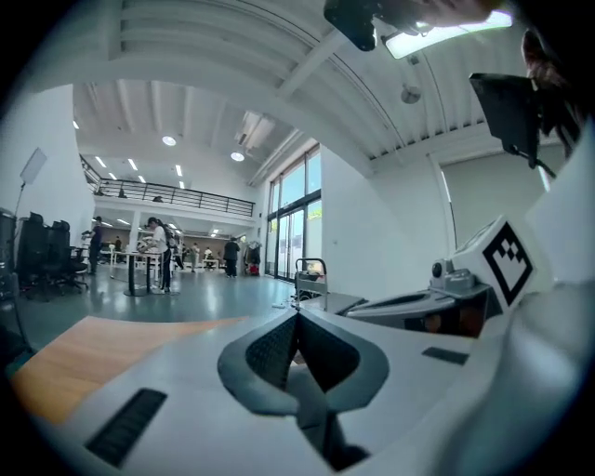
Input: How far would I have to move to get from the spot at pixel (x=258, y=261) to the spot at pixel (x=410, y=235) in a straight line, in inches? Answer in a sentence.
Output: The segment joining the spot at pixel (x=258, y=261) and the spot at pixel (x=410, y=235) has a length of 207.7 inches.
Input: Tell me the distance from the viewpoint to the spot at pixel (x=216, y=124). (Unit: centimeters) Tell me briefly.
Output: The spot at pixel (x=216, y=124) sits 390.8 centimeters from the camera.
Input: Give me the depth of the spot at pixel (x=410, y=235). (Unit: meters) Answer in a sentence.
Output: Looking through the camera, the spot at pixel (x=410, y=235) is about 1.758 meters away.
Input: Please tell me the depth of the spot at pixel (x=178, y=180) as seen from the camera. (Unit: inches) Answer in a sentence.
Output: Measured from the camera, the spot at pixel (x=178, y=180) is 201.5 inches away.
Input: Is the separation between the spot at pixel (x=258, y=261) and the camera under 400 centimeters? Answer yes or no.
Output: no
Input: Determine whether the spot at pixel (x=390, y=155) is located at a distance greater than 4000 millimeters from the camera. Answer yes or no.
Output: no
